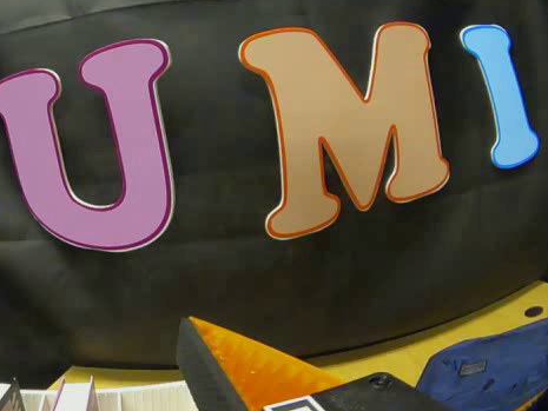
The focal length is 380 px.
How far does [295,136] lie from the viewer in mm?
493

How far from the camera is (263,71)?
45.7 centimetres

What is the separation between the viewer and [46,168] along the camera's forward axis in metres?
0.470

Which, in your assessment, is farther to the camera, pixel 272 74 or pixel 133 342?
pixel 133 342

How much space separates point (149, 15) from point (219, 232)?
1.184ft

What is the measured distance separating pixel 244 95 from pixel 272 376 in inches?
16.90

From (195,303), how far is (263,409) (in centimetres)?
49.3

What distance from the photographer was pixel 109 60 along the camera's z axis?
1.277 feet

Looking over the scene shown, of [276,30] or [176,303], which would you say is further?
[176,303]

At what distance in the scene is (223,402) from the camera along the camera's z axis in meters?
0.099

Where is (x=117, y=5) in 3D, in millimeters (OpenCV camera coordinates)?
(-201, -334, 444)

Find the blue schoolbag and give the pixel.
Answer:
(492, 377)

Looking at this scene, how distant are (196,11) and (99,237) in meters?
0.391

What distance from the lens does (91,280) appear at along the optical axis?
532 mm

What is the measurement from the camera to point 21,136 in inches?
18.03

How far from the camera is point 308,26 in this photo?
482mm

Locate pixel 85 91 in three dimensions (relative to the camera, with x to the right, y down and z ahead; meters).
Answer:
(-0.252, -0.181, 0.448)
